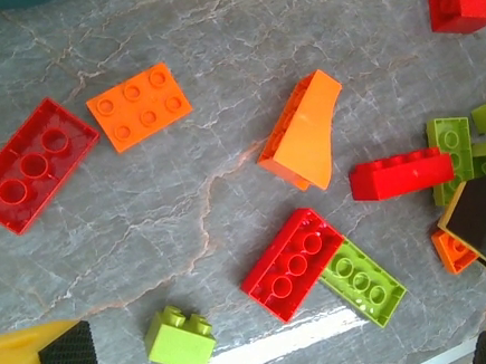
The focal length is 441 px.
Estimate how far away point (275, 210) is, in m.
0.285
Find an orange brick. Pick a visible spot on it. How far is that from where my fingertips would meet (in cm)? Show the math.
Where the fingertips would meet: at (283, 342), depth ≈ 9.4 cm
Orange brick: at (140, 106), depth ≈ 24.0 cm
Ahead = object depth - fingertip depth = 24.0 - 9.4 = 14.6 cm
Right of the fingertips ≈ -7.7 cm
Down from the fingertips ≈ -7.5 cm
Straight-line distance = √(ahead² + right² + down²) = √(14.6² + (-7.7)² + (-7.5)²) = 18.1 cm
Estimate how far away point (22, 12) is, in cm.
23.9
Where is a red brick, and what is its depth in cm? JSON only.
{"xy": [465, 3], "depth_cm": 31.1}
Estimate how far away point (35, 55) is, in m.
0.240
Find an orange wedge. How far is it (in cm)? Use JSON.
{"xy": [304, 132], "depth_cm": 26.0}
